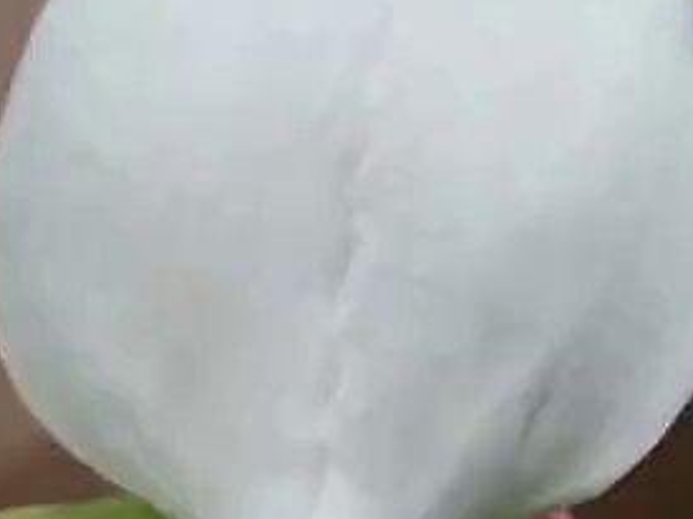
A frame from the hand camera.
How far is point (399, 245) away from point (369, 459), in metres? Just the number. 0.030
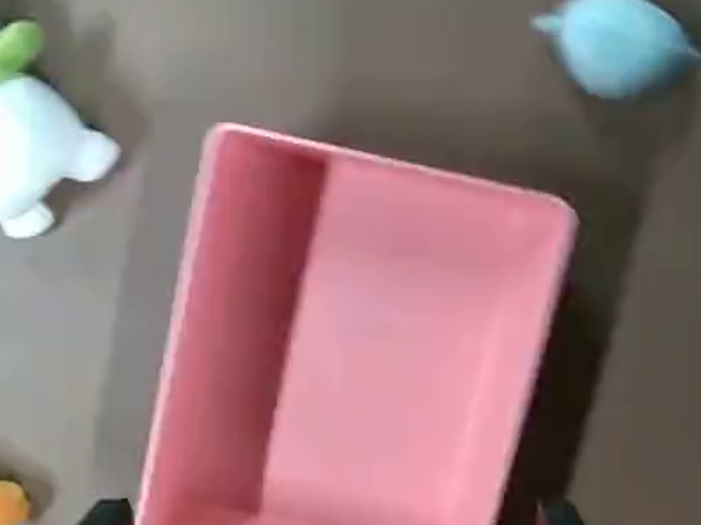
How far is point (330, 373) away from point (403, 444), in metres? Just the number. 0.085
